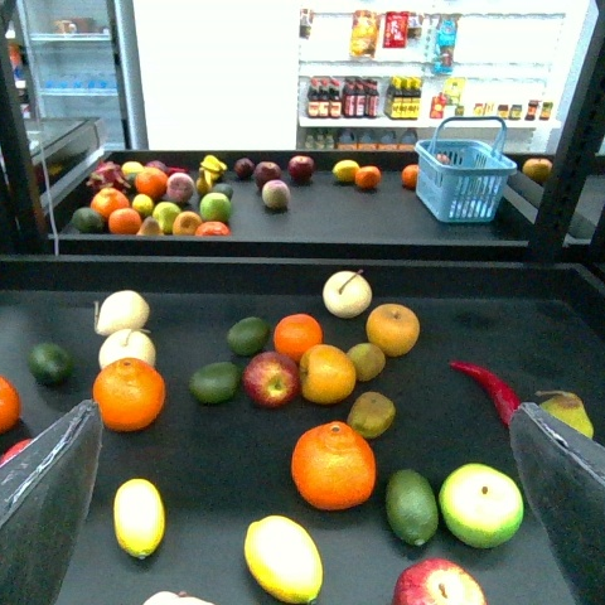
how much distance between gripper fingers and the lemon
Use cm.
44.8 cm
